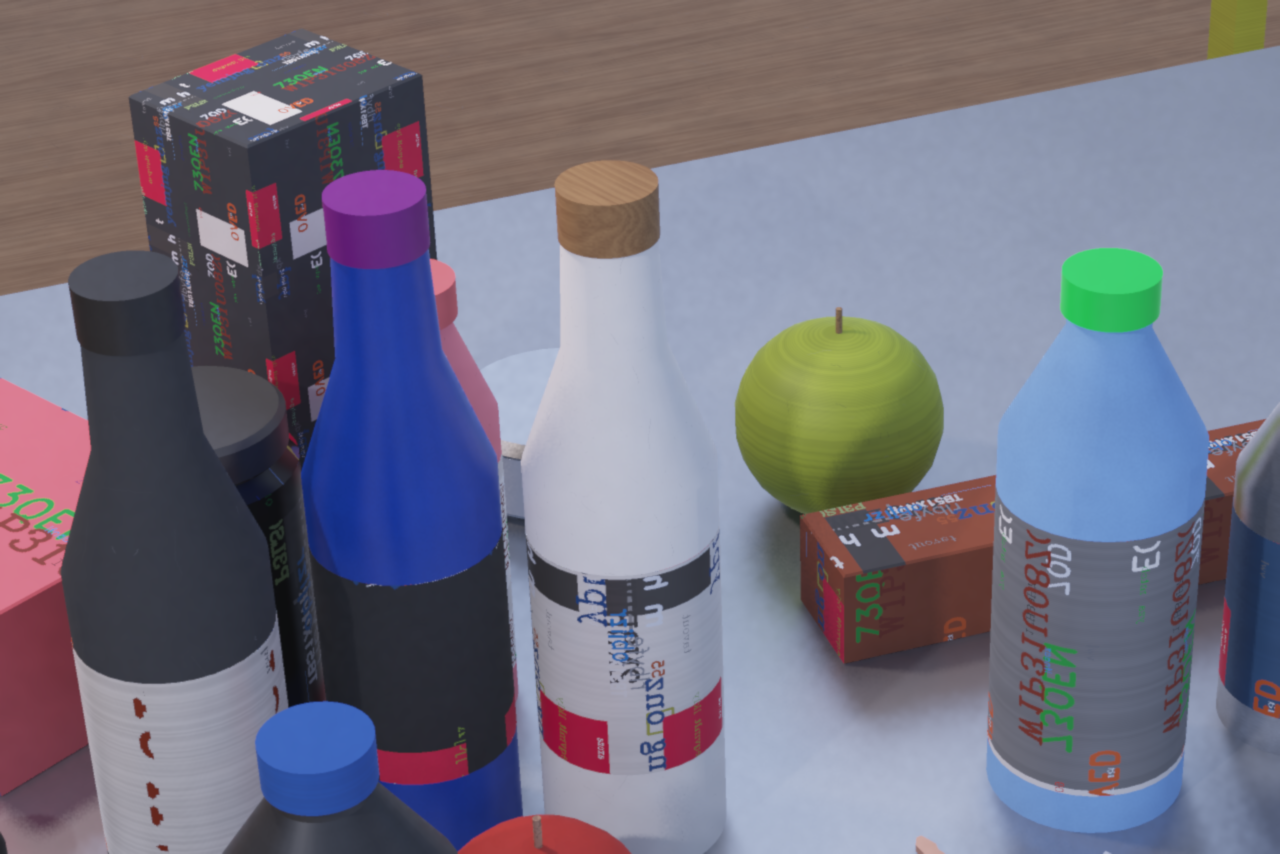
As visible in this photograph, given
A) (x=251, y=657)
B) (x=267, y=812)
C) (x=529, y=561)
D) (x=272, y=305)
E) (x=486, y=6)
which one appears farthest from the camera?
(x=486, y=6)

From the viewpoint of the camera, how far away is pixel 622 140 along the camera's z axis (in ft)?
10.371

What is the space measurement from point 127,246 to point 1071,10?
1217 mm

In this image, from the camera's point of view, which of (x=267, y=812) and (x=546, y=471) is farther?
(x=546, y=471)

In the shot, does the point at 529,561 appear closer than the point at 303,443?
Yes

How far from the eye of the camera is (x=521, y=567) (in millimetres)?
1052

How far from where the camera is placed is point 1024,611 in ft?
2.874

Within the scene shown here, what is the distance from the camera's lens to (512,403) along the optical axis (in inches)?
42.86

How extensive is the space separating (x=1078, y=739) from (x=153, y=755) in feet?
0.954

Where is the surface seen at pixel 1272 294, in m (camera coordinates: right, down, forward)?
(0.275, -0.058, 1.217)

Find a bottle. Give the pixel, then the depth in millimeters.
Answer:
(1096, 562), 853 millimeters

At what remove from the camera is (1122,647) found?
2.851 ft

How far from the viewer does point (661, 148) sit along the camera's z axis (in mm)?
3139

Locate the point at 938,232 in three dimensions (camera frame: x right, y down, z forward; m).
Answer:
(0.137, -0.089, 1.279)

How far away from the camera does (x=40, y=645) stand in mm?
933

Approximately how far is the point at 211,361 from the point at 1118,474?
314 mm

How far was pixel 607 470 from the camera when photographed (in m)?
0.824

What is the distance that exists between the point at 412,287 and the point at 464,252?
1.552 feet
